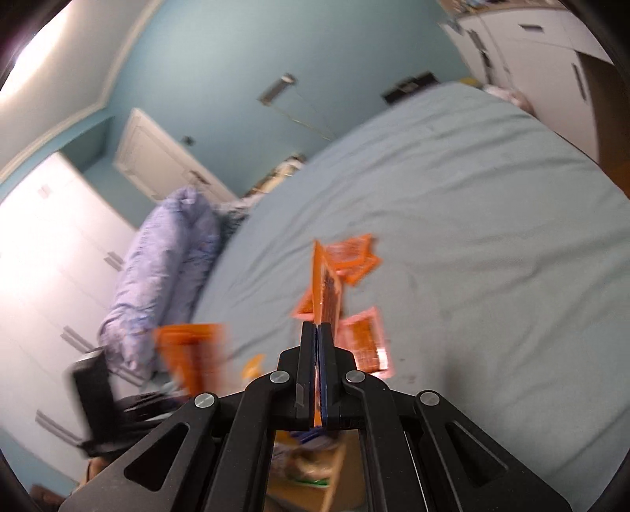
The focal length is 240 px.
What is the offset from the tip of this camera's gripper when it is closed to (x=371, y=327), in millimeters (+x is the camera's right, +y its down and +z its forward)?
(82, 50, 231)

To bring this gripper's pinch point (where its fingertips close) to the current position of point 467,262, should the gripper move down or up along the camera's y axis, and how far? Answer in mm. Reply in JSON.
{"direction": "up", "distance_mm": 47}

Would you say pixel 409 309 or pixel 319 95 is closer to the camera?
pixel 409 309

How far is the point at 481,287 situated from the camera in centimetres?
25.4

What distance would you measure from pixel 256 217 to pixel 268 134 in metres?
1.154

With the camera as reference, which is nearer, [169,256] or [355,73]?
[169,256]

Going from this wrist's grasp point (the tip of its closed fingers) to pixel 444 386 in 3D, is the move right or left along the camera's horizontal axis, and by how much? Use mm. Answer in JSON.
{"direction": "right", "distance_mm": 137}

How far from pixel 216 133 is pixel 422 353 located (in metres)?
2.345

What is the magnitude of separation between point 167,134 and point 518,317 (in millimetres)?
2837

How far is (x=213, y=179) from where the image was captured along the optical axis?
2.254 meters

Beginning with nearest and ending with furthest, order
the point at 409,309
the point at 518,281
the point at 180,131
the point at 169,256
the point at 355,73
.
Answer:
the point at 518,281
the point at 409,309
the point at 169,256
the point at 355,73
the point at 180,131

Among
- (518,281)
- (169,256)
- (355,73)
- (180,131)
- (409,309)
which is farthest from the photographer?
(180,131)

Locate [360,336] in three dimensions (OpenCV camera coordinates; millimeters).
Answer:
(67, 102, 363)

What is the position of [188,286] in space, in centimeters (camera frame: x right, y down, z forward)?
(-54.5, 7.1, 97.1)

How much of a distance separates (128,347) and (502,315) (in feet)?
3.396

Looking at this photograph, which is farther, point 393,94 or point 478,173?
point 393,94

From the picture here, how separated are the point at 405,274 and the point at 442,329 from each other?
0.406 feet

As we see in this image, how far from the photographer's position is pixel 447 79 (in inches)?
45.68

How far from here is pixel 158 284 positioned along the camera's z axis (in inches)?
32.86

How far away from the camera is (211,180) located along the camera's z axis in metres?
2.264

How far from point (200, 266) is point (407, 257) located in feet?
3.077

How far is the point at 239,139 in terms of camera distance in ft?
6.264

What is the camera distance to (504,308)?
0.701 feet

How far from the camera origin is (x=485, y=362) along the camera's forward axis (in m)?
0.199

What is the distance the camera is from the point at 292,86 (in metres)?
1.500

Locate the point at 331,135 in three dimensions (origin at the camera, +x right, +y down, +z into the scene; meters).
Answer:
(0.124, -1.032, 1.716)

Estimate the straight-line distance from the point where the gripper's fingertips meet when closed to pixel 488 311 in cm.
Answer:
21.8
